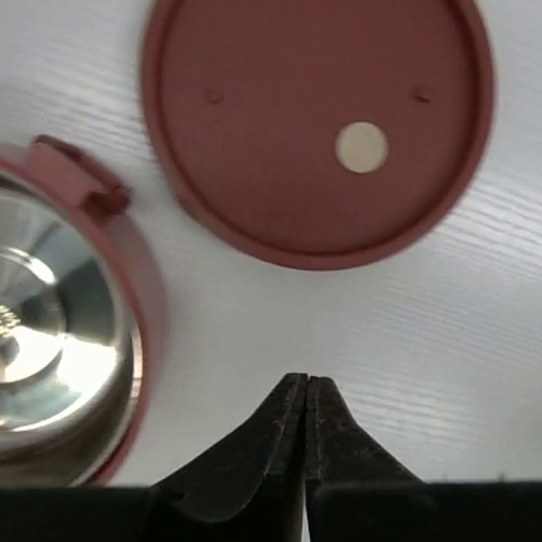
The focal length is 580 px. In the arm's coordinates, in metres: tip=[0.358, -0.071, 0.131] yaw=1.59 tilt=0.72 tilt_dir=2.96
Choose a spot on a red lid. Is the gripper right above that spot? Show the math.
Red lid: pixel (318, 94)
Where the gripper would land: (273, 310)
Offset right in the picture ~ 0.020 m
Offset up in the picture ~ 0.093 m
Picture right, in the arm's axes = (cos(yaw), sin(yaw)) = (cos(1.59), sin(1.59)) = (-0.019, 1.000)
Picture up, in the arm's axes = (-sin(yaw), cos(yaw)) = (-1.000, -0.019)
Move = offset right * picture right + offset up * picture up = 0.020 * (-0.019, 1.000) + 0.093 * (-1.000, -0.019) = (-0.093, 0.018) m
New position = tip + move = (0.358, -0.071) + (-0.093, 0.018) = (0.265, -0.053) m
Length of the move = sqrt((-0.093)**2 + 0.018**2) = 0.095 m
Lined up (within 0.02 m)? 0.095 >= 0.02, so no
